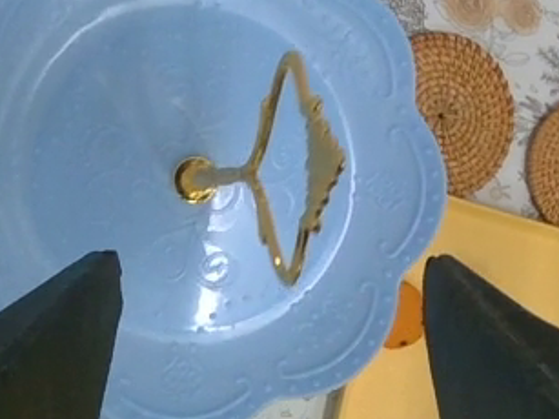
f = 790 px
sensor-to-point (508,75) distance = 52 cm
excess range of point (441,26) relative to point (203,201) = 26 cm
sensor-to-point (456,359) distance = 12 cm
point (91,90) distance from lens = 23 cm
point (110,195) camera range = 24 cm
